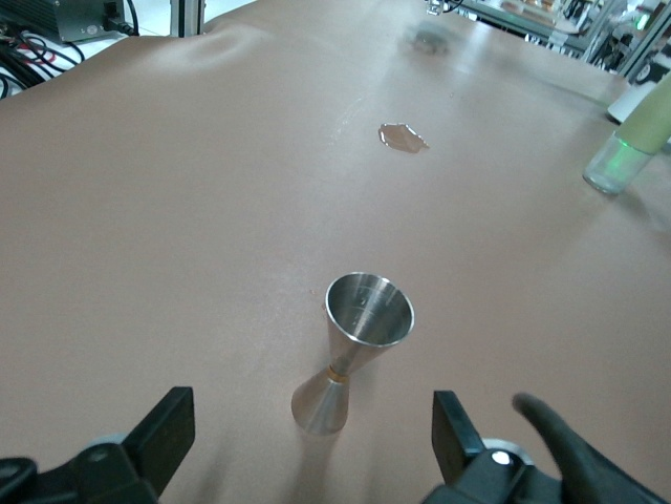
Project the fingertip-to-jigger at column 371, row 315 vector onto the approach axis: how long is it in centimeters? Use a full sentence. Answer: The axial distance from the jaws to the jigger is 6.7 centimetres.
Does the jigger lie left or right of the jaws? Use a full sentence. Answer: To line up with the jigger, the gripper must shift right.
Is it an upward or downward move in the gripper's image to point at the jigger? Use a full sentence. Answer: Aiming the end effector at the jigger requires, in the camera image, a move up.
